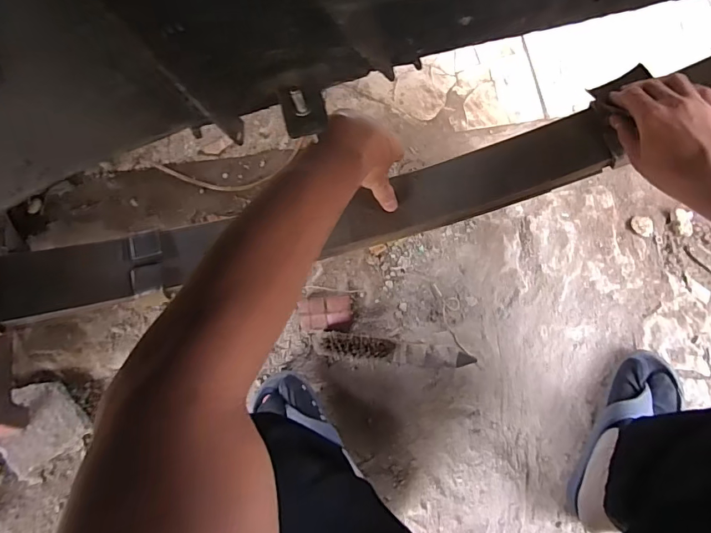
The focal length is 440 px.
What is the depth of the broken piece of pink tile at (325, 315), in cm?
69.4
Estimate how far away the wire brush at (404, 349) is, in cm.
66.0
